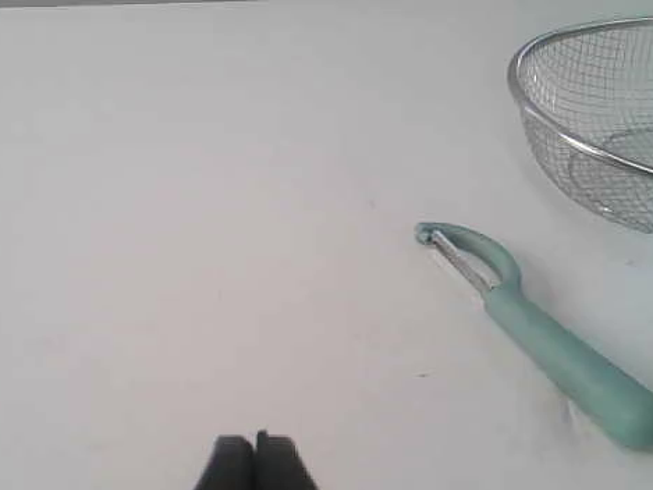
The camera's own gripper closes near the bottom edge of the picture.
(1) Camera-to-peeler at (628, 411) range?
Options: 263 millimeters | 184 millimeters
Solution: 263 millimeters
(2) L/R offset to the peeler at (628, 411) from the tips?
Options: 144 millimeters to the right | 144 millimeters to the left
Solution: 144 millimeters to the right
